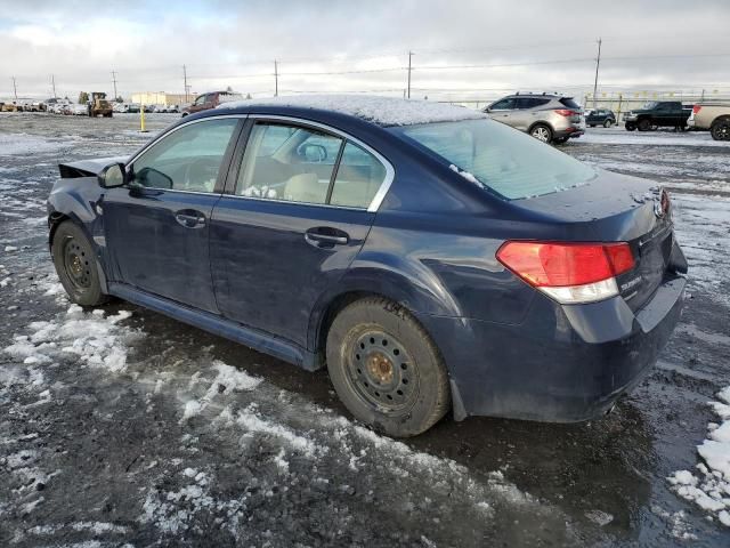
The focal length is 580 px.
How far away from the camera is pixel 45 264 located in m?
6.03

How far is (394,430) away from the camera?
293 cm

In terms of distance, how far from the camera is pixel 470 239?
8.26 feet

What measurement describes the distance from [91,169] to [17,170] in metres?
10.5

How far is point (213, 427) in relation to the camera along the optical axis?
10.0ft

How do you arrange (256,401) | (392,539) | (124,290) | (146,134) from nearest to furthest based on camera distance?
(392,539) → (256,401) → (124,290) → (146,134)

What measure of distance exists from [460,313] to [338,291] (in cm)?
67

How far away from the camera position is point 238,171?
11.2ft

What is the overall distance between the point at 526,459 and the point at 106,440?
83.3 inches

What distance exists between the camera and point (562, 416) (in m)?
2.48

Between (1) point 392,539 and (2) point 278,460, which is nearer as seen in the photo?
(1) point 392,539

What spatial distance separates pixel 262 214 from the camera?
3197 mm

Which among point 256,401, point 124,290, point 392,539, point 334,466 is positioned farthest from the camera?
point 124,290

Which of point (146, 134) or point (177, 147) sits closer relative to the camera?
point (177, 147)

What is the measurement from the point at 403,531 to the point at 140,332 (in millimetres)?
2725

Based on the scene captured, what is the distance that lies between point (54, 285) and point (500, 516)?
4.58 metres

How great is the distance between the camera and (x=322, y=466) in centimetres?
273

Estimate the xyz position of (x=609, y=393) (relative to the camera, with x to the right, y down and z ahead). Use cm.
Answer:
(104, 51, 244)

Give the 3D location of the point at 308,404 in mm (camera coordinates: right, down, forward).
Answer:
(-324, 749, 3301)

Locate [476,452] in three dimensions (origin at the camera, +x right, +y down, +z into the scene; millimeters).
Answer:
(553, 887, 2859)

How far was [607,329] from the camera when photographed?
2.37 m

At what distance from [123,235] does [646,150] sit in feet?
58.6

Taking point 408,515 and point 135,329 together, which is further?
point 135,329
